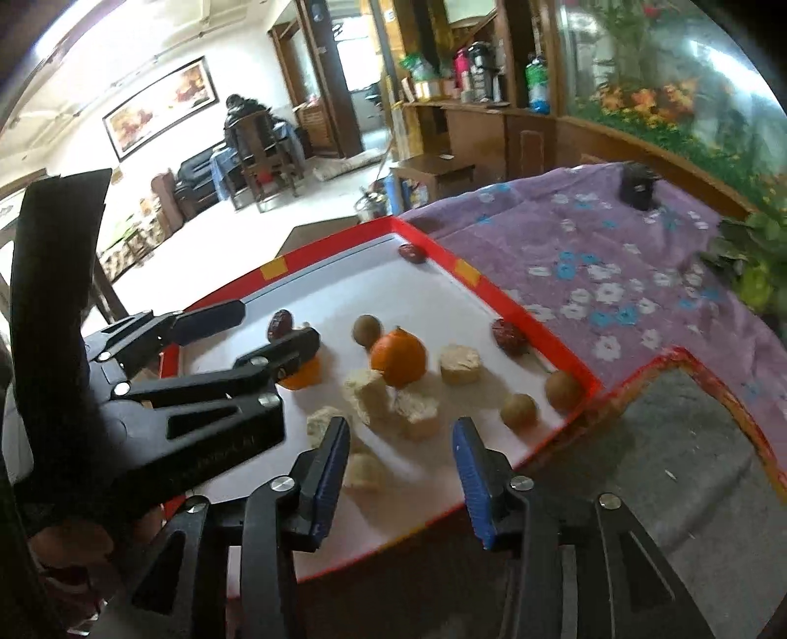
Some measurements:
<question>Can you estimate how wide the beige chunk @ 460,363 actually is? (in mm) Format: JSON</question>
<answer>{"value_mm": 25}</answer>
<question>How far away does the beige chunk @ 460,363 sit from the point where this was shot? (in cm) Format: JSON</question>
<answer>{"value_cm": 18}</answer>
